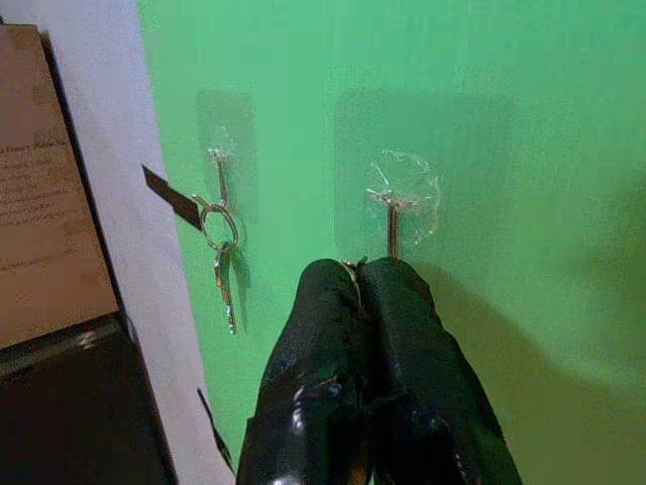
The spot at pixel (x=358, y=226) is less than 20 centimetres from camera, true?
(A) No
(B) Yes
(B)
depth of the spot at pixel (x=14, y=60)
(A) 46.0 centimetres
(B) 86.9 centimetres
(A)
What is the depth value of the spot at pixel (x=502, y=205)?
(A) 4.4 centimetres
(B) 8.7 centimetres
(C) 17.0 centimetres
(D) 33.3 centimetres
(B)
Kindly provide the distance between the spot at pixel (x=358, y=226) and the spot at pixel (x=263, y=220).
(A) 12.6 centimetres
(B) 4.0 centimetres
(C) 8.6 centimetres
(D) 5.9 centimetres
(D)
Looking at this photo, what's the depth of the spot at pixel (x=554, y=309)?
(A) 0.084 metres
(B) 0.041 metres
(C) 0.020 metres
(A)
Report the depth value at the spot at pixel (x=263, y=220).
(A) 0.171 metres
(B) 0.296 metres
(A)
